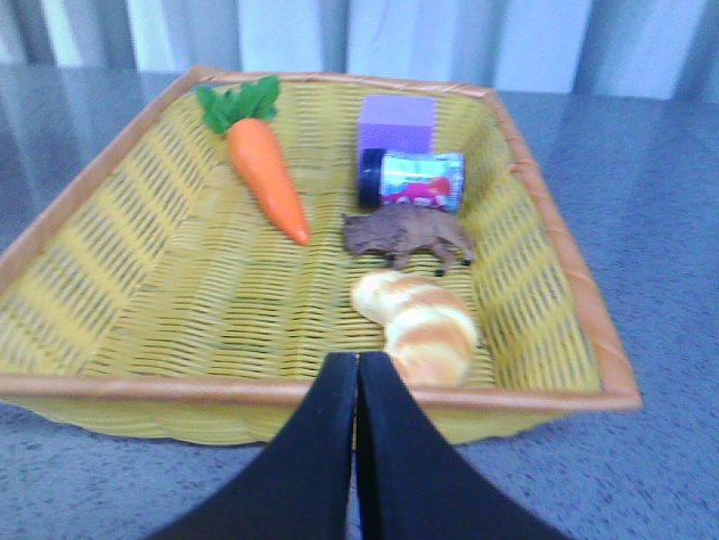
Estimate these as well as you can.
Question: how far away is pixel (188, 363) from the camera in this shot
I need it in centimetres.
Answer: 31.1 cm

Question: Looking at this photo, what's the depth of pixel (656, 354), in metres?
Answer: 0.347 m

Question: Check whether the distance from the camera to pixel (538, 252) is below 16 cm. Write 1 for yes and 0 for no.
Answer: 0

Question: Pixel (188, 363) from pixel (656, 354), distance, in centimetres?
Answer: 27.7 cm

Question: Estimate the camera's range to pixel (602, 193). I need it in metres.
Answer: 0.500 m

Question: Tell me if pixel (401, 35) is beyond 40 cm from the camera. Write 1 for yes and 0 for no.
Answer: 1

